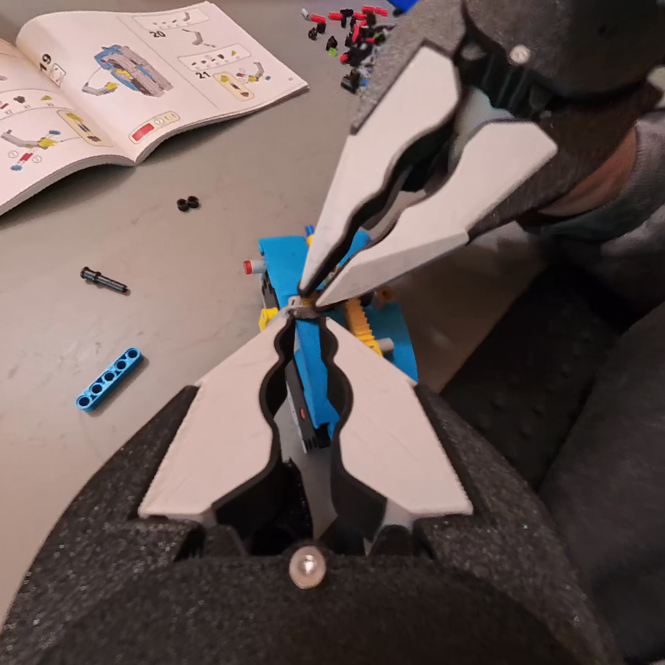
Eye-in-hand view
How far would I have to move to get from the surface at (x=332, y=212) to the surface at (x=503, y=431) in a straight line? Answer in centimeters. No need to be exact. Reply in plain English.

About 17 centimetres.

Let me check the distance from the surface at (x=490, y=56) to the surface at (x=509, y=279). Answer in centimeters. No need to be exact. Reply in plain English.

Roughly 20 centimetres.

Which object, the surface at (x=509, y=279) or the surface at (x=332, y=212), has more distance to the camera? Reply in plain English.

The surface at (x=509, y=279) is the more distant one.

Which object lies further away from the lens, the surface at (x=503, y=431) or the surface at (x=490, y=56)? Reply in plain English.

The more distant is the surface at (x=503, y=431).

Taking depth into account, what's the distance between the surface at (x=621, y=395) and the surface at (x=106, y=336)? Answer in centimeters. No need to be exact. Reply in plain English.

Straight line: 29 centimetres.

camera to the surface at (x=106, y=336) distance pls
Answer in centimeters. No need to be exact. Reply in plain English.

18 centimetres, roughly.

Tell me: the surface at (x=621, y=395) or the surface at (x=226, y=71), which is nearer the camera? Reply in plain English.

The closer one is the surface at (x=621, y=395).

